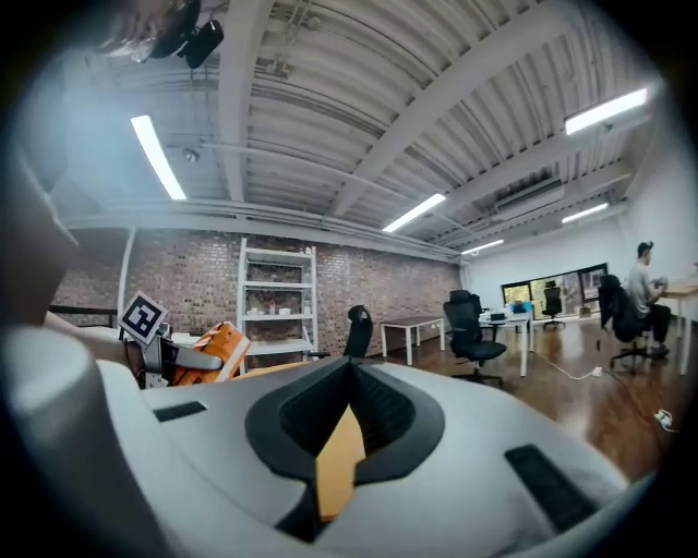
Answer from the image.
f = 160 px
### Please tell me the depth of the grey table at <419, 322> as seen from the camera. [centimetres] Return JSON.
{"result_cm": 293.4}

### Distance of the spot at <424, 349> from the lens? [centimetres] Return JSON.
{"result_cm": 325.5}

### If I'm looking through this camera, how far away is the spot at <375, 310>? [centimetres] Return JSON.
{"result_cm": 329.6}

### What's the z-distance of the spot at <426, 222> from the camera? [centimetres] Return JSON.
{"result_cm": 327.4}

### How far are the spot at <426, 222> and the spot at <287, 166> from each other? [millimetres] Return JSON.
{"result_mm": 2848}

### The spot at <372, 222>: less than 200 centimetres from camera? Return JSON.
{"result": false}

